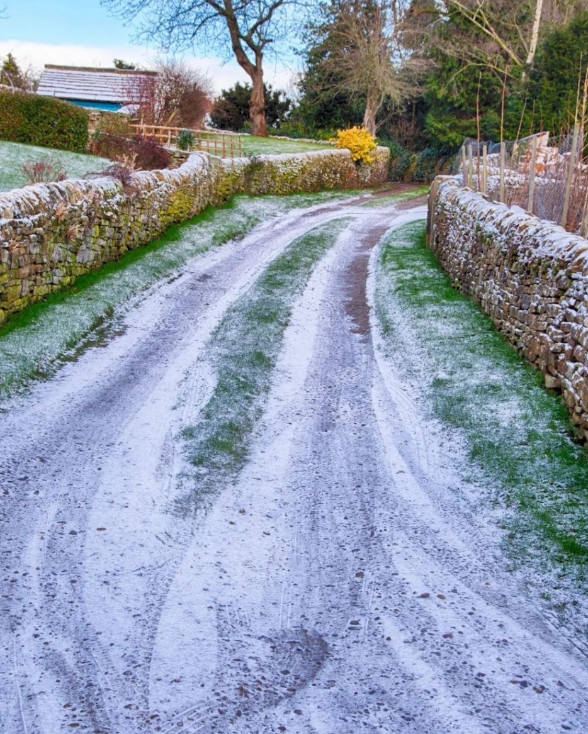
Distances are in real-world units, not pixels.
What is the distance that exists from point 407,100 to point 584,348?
38.7m

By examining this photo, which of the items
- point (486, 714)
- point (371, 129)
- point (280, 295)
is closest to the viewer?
point (486, 714)

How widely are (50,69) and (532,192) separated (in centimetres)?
3557

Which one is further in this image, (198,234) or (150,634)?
(198,234)

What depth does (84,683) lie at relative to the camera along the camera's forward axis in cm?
373

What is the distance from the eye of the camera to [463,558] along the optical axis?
16.6ft

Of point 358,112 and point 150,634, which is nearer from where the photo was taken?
point 150,634

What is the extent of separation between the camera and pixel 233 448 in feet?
21.9

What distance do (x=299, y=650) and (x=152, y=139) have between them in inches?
850

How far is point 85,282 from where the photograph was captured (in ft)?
37.3

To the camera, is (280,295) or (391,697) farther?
(280,295)

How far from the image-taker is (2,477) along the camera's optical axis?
18.7 feet

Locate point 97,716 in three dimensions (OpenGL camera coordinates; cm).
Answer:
(-98, -175, -353)

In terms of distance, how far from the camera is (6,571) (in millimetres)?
4574

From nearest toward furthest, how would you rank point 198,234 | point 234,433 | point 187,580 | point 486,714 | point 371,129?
point 486,714
point 187,580
point 234,433
point 198,234
point 371,129

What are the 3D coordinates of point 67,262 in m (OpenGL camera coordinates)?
(-3.56, 1.64, -10.95)

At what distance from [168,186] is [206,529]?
40.5 ft

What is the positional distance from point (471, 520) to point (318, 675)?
2.13m

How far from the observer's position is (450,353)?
9.28 m

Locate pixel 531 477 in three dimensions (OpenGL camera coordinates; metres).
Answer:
(2.04, -0.95, -6.06)

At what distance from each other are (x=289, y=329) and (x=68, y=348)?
325 cm

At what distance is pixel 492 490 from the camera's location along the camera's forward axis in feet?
19.4

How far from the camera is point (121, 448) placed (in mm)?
6448
